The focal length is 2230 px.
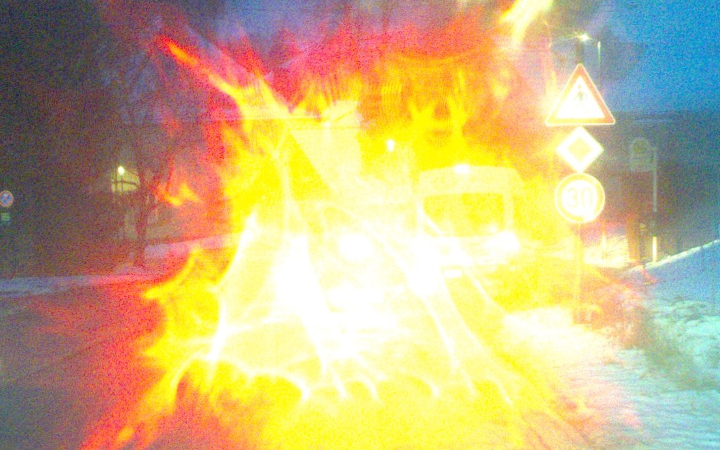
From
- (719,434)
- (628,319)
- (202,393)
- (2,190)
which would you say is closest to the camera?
(719,434)

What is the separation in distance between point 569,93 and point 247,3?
37.3m

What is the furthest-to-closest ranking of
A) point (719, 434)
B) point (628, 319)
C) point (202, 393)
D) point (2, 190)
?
point (2, 190)
point (628, 319)
point (202, 393)
point (719, 434)

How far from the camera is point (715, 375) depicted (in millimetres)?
19242

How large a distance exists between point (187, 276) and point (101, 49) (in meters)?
42.0

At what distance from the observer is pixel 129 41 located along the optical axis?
62987mm

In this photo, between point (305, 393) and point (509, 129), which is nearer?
point (305, 393)

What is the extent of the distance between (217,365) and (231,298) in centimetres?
66

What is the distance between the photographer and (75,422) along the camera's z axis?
702 inches

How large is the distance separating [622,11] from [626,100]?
105cm

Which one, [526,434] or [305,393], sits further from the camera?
[526,434]

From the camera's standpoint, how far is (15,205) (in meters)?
59.5

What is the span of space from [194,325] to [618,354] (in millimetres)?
4546

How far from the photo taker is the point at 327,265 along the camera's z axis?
2183 centimetres

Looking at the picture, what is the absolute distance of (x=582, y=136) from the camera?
2685 centimetres

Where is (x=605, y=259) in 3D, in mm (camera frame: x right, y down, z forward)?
(2952, 407, 26818)

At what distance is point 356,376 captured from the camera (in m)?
21.8

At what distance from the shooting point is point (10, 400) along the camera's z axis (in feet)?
74.1

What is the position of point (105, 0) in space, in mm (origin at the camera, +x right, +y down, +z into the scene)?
(-7083, -6200, 62312)

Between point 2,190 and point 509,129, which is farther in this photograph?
point 2,190

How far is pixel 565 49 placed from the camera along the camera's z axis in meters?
26.8

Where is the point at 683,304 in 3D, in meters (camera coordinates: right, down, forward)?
(4.18, 1.02, 28.77)

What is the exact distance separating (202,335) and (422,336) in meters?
2.15
